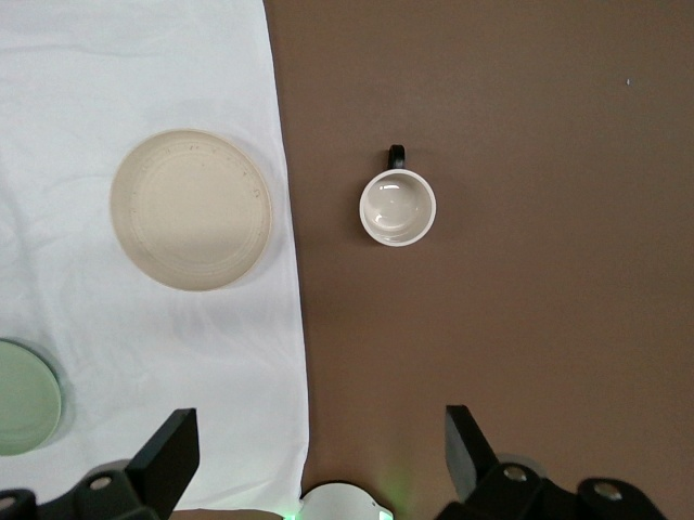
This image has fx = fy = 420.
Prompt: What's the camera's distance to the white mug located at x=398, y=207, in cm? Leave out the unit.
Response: 59.5

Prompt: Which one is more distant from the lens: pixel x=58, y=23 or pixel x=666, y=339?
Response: pixel x=666, y=339

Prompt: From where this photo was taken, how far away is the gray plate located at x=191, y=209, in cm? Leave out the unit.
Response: 59.3

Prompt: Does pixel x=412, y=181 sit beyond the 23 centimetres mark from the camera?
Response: Yes

